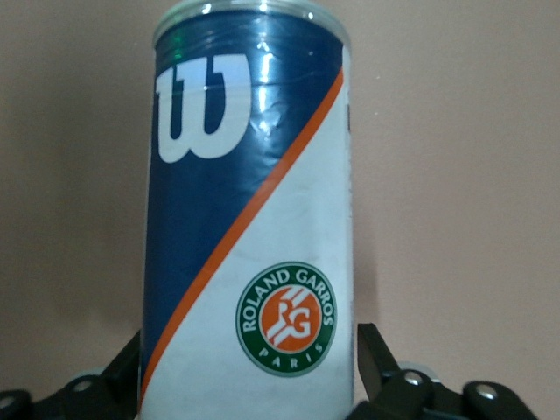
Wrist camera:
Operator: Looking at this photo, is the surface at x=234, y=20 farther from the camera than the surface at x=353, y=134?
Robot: No.
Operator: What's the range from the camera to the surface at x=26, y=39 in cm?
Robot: 17.1 centimetres.
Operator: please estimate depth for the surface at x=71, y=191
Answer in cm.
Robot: 16.6 centimetres.
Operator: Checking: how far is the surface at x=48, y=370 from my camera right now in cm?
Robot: 15.6 centimetres.
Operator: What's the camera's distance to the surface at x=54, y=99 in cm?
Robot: 17.0 centimetres.
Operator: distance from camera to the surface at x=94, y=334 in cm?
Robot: 16.0 centimetres.
